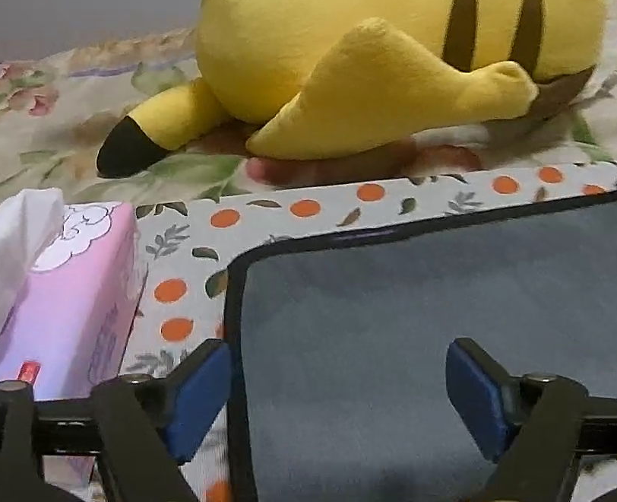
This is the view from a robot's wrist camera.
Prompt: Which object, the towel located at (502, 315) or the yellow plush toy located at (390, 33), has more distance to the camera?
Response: yellow plush toy

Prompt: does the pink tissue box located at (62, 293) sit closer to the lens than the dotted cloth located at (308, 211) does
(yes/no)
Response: Yes

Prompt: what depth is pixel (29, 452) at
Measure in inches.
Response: 2.9

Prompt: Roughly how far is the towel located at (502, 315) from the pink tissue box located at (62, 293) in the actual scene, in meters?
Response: 0.224

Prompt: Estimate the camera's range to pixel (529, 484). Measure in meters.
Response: 0.066

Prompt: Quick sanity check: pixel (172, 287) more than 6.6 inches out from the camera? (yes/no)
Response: Yes

